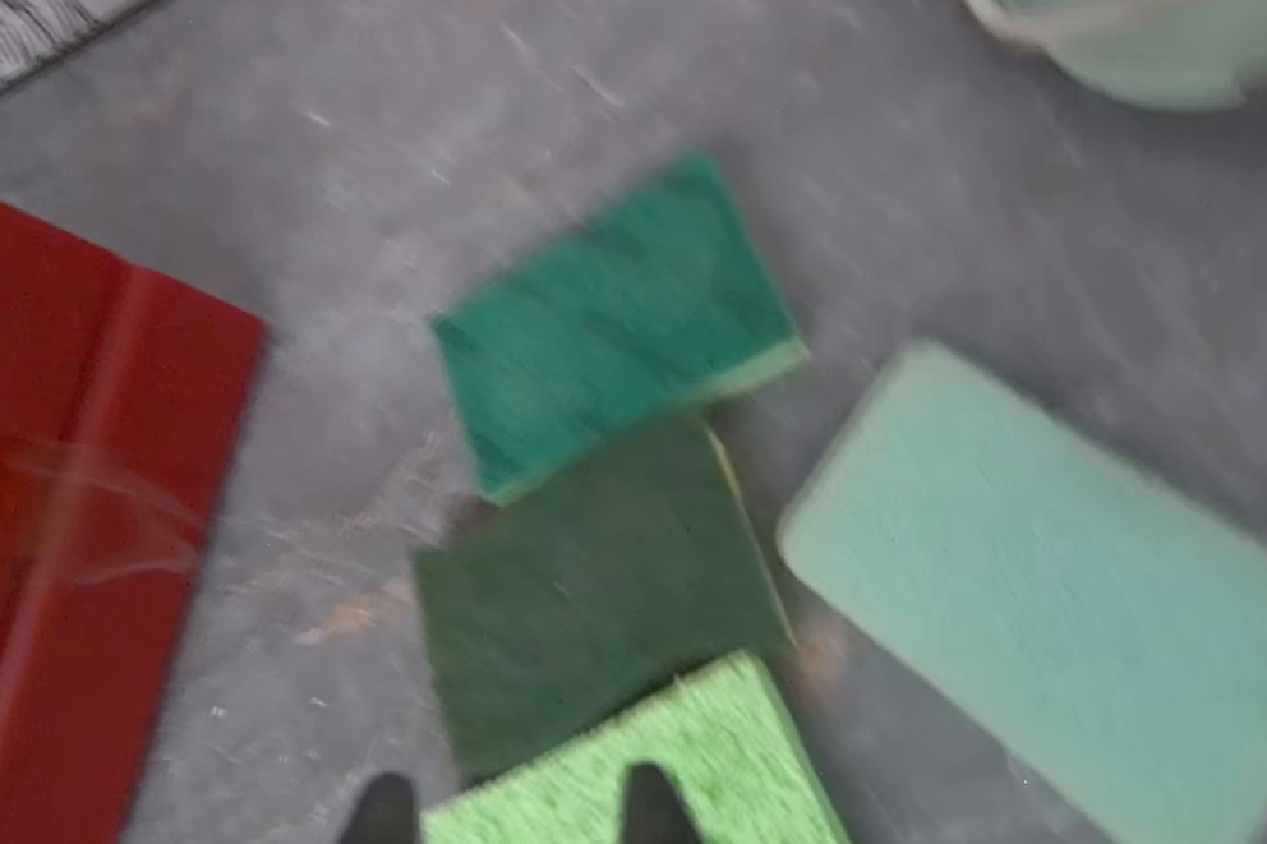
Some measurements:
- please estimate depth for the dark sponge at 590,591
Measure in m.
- roughly 0.262 m
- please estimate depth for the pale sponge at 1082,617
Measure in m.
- roughly 0.205 m
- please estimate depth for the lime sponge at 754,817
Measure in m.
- roughly 0.229 m
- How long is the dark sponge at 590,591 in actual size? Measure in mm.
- roughly 112 mm
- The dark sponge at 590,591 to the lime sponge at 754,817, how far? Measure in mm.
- roughly 70 mm
